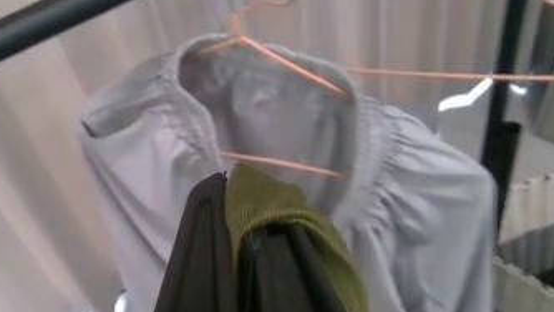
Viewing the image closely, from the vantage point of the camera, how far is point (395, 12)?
5.097 feet

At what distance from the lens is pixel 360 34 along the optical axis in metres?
1.530

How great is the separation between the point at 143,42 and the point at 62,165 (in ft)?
1.094

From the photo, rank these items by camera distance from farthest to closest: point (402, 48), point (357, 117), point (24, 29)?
point (402, 48), point (357, 117), point (24, 29)

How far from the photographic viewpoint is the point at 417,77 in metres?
1.754

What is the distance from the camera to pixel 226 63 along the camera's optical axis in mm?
453

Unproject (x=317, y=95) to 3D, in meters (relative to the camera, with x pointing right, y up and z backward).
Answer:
(0.030, 0.048, -0.454)

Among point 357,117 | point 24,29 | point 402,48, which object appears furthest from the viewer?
point 402,48

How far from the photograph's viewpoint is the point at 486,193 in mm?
470

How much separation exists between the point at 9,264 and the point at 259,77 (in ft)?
3.412

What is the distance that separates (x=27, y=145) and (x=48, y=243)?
0.943ft

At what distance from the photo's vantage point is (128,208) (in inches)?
20.29

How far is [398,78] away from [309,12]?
0.443 m

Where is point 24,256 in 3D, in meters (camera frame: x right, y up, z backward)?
(-0.618, -0.243, -1.232)

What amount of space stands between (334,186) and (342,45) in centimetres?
110.2

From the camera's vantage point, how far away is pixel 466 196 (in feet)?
1.543

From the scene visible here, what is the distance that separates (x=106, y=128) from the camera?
0.500 metres

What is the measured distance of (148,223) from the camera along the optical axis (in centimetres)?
52.2

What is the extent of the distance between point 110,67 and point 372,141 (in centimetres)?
81.0

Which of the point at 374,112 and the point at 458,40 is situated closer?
the point at 374,112

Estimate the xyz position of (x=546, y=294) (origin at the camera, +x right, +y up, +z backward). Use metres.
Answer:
(0.407, -0.215, -0.898)

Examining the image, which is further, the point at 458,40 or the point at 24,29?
the point at 458,40
